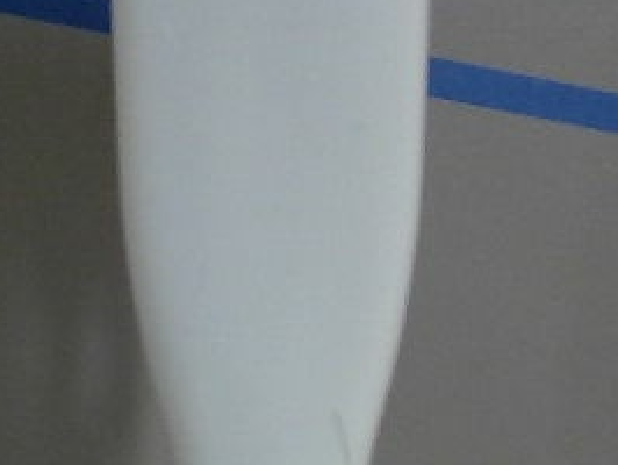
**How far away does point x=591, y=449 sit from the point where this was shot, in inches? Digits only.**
12.1

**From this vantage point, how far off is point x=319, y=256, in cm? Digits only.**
15.2

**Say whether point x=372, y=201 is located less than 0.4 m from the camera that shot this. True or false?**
true

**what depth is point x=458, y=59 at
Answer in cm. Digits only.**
28.9

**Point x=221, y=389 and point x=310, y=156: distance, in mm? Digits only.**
35

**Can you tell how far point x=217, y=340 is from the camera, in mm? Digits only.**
151

